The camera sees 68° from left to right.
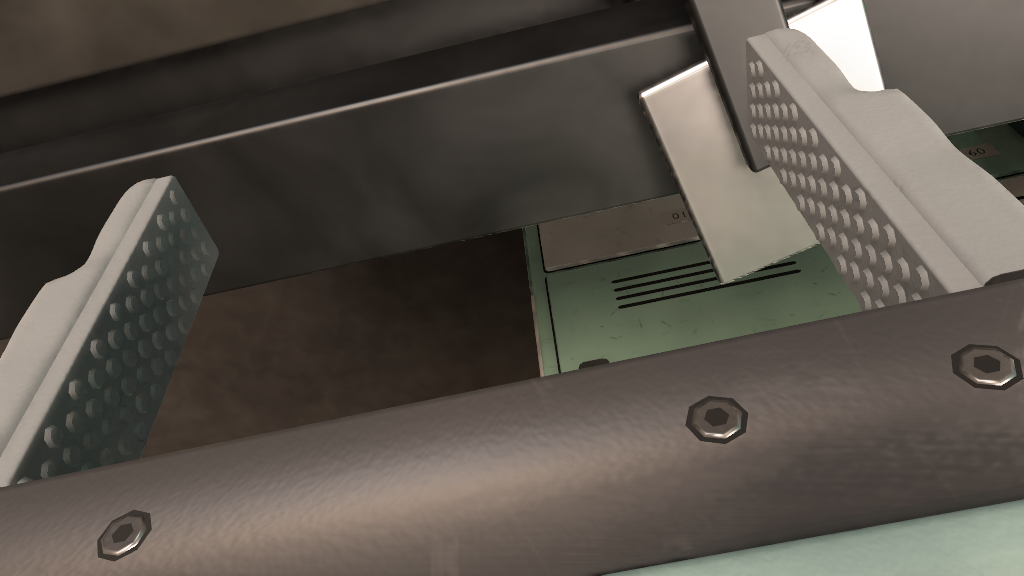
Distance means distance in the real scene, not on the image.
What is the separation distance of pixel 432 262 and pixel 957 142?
0.811m

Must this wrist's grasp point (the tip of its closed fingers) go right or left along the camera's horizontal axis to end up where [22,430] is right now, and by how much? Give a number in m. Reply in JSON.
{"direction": "left", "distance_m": 0.054}

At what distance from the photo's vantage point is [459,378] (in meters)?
1.475

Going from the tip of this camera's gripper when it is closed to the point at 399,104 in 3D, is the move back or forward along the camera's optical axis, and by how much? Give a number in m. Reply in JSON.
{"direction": "forward", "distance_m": 0.087}

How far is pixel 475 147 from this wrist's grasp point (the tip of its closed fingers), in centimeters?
10.0

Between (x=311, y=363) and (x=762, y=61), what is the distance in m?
1.372

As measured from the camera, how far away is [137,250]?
130mm

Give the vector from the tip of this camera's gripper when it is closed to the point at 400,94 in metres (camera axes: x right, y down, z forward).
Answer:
(-0.025, -0.033, 0.086)

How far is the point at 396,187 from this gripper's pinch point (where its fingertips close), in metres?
0.111

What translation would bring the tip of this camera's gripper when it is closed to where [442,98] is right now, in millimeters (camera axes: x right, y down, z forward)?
(-12, -32, 87)

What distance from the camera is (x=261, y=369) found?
1.427 m

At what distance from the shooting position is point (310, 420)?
152.5 centimetres

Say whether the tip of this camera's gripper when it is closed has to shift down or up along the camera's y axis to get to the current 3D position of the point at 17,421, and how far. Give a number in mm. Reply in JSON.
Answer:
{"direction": "down", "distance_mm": 44}

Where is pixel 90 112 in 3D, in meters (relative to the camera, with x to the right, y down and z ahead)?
(-0.146, -0.061, 0.265)

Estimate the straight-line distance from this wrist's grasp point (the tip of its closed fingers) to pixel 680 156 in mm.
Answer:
116

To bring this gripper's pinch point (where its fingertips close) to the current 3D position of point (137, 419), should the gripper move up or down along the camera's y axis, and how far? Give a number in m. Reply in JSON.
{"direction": "down", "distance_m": 0.048}

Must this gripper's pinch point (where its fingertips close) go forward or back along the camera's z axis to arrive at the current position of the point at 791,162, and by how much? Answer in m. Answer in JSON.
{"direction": "back", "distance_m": 0.025}

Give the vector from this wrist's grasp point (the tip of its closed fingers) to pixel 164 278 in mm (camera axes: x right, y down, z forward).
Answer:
(-53, 25, -13)

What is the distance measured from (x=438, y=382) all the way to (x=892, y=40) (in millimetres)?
1297

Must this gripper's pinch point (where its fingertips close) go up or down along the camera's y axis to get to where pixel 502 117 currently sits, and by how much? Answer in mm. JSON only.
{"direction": "up", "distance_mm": 28}
